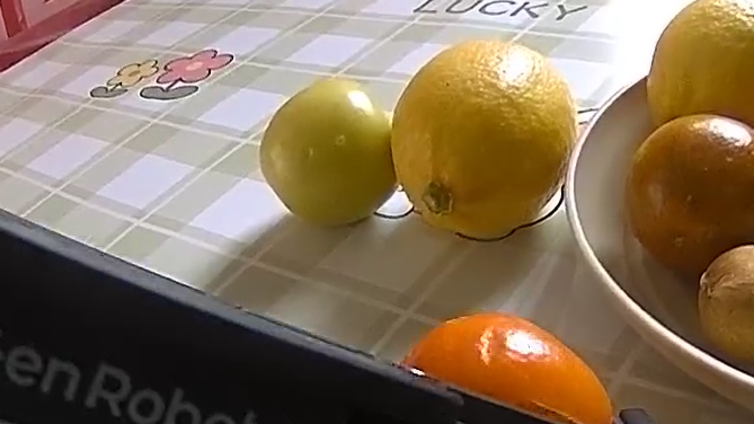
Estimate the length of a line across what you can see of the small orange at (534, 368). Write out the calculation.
Actual size ≈ 3.7 cm
Endpoints: (429, 331), (606, 394)
Apparent size = √((606 − 429)² + (394 − 331)²) = 188 px
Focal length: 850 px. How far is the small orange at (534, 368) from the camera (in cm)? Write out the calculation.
Depth = focal length × actual size ÷ apparent size = 850 × 3.7 ÷ 188 = 16.7 cm
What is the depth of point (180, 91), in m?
0.396
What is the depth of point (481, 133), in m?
0.231
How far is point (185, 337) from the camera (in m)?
0.062
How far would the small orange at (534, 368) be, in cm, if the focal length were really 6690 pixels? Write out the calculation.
Depth = focal length × actual size ÷ apparent size = 6690 × 3.7 ÷ 188 = 131.7 cm
